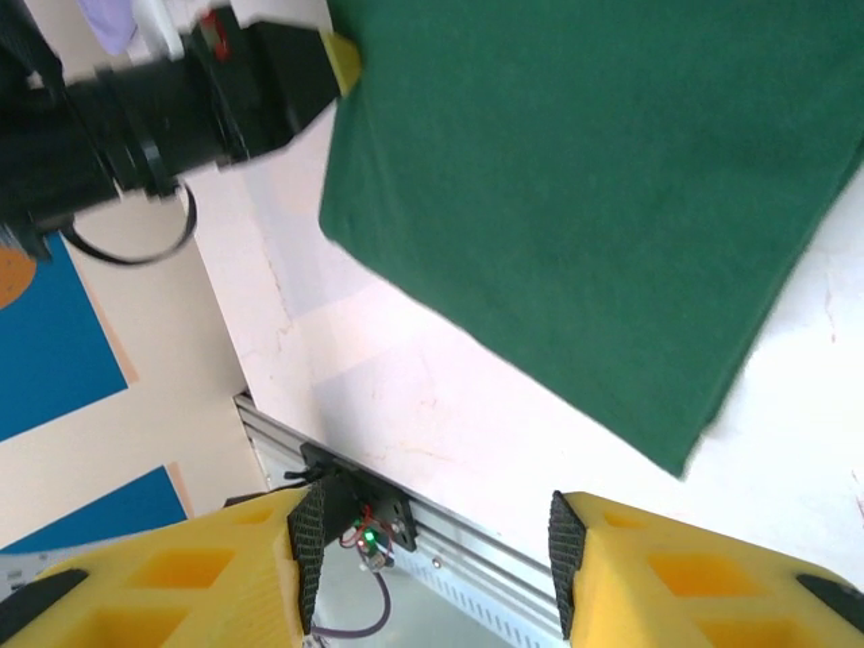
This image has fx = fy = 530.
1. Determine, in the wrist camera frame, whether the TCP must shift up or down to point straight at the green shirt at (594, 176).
up
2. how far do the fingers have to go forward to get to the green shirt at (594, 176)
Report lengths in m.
0.17
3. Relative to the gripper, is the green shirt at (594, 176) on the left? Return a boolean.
False
